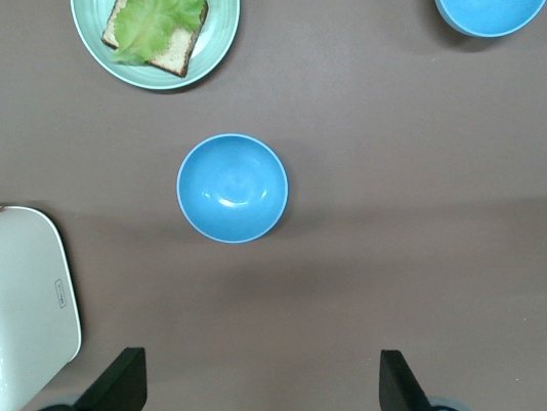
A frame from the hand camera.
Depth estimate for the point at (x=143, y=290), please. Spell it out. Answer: Twenty-two inches.
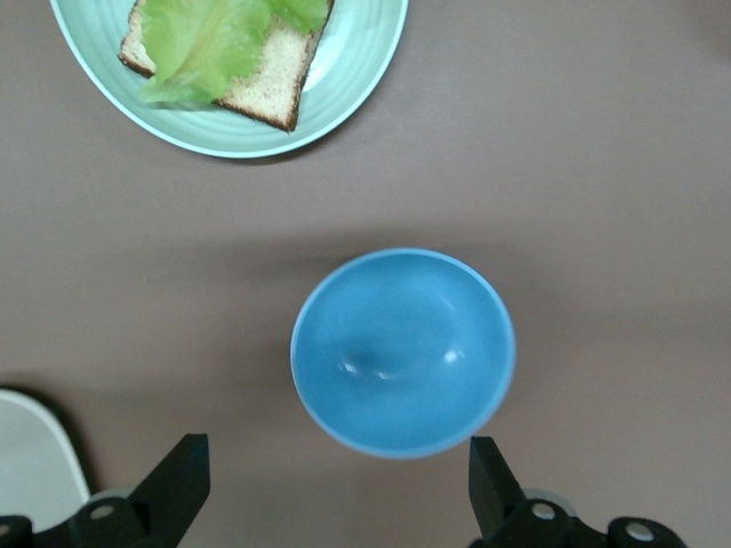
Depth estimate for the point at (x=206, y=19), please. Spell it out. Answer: Nine inches.
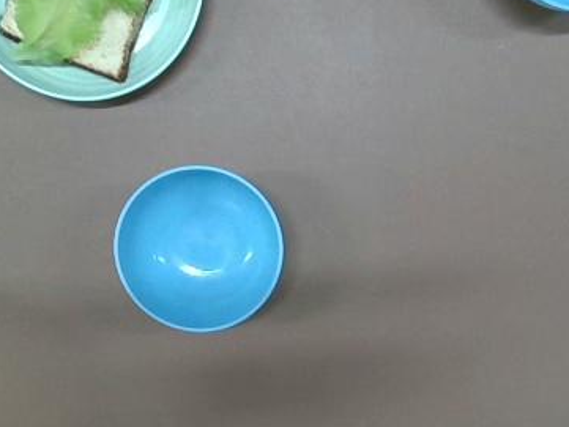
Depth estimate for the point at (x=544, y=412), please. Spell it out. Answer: Twenty-two inches.
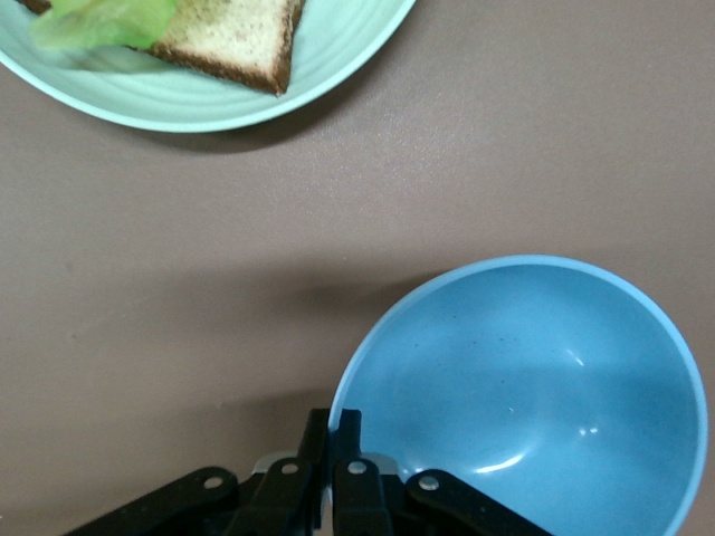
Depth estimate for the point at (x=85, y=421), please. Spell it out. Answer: Eight inches.
